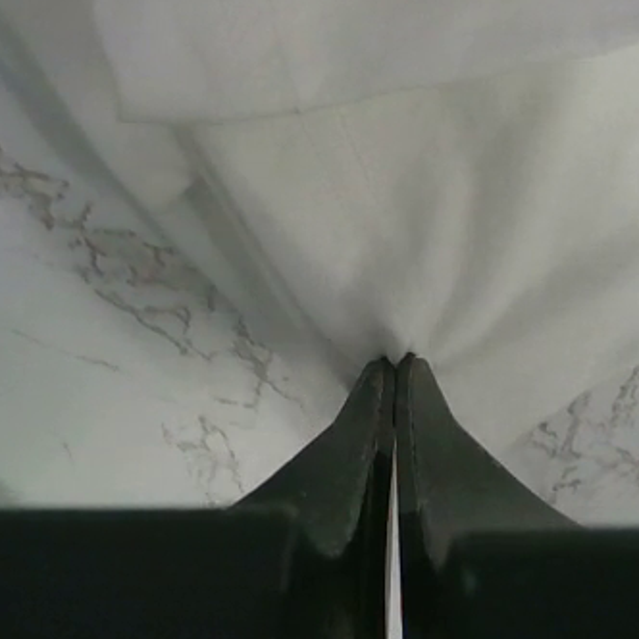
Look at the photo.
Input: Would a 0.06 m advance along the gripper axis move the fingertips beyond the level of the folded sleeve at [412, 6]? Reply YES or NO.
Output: YES.
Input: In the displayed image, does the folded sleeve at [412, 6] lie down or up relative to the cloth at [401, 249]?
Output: Up.
